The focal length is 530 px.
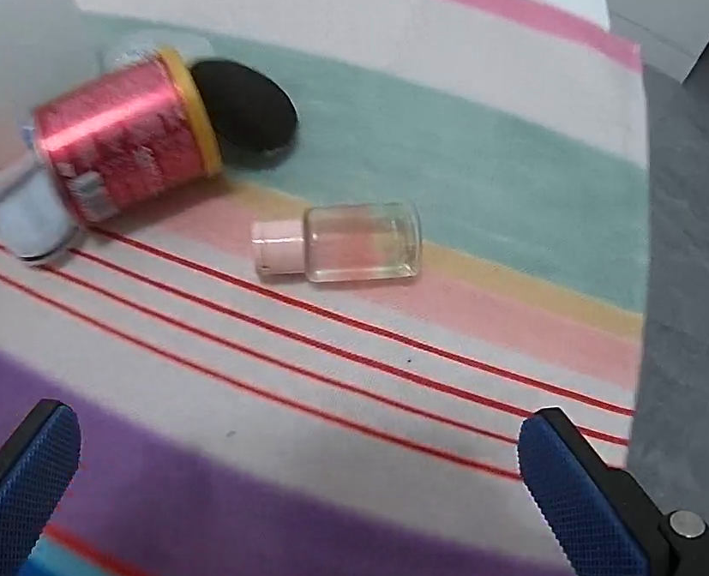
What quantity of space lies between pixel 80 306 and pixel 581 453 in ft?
0.601

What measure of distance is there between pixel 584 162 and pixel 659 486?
2.026 feet

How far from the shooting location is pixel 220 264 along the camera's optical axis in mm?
203

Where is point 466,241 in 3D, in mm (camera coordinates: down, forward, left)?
(-19, 217, -47)

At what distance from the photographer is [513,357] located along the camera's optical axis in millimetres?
199

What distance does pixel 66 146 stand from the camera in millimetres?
160

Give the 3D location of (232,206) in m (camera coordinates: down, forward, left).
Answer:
(-0.034, 0.214, 0.050)

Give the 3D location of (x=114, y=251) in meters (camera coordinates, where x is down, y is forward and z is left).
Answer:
(-0.014, 0.201, 0.098)

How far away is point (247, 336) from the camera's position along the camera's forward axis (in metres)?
0.193

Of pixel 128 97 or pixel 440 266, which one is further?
pixel 440 266

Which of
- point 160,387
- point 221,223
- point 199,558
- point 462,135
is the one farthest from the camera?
point 462,135

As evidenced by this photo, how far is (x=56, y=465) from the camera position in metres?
0.092

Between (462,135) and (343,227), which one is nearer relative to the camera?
(343,227)

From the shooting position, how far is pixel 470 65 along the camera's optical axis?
0.260 m

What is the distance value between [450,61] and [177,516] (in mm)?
248

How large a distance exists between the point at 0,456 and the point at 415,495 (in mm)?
137

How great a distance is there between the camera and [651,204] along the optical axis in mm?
815

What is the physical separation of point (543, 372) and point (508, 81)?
0.153 meters

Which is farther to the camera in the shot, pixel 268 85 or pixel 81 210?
pixel 268 85

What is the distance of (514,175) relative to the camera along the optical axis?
233mm

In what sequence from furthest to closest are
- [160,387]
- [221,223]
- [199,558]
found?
[221,223] > [160,387] > [199,558]

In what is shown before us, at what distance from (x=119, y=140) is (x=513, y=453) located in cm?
18.2

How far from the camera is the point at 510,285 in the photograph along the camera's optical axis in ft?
0.692
